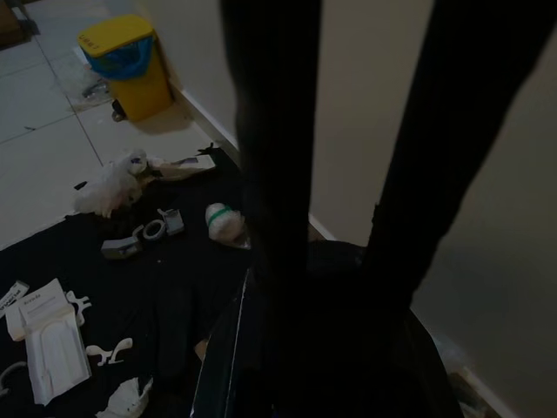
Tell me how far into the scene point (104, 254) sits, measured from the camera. Roughly 0.827 m.
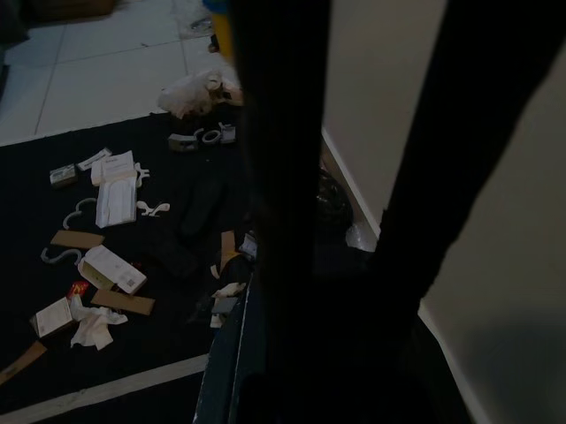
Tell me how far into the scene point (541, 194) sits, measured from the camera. Roughly 0.345 m.
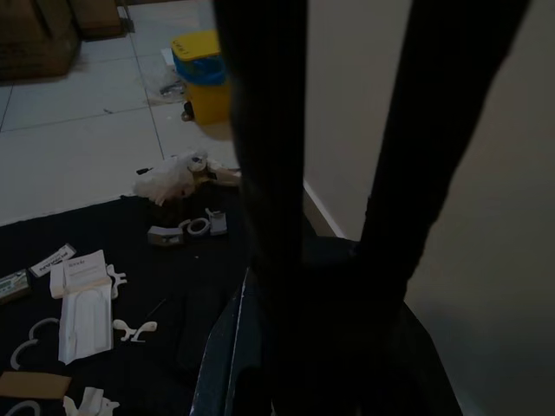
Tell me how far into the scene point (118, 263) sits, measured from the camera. Roughly 0.815 m.
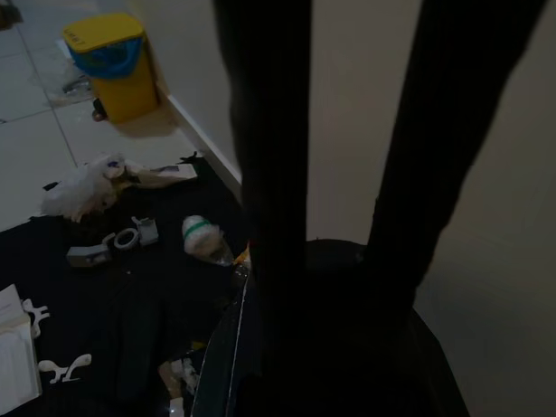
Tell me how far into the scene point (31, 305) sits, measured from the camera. Roughly 0.735 m.
